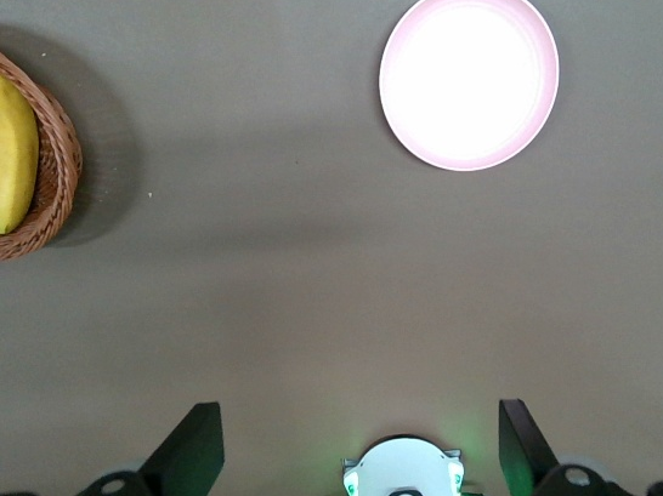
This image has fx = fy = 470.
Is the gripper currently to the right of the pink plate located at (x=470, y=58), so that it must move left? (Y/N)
N
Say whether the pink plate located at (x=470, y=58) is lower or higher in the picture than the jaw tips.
higher
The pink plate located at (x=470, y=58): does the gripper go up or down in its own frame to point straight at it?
up
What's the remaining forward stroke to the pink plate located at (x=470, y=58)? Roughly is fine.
38 centimeters
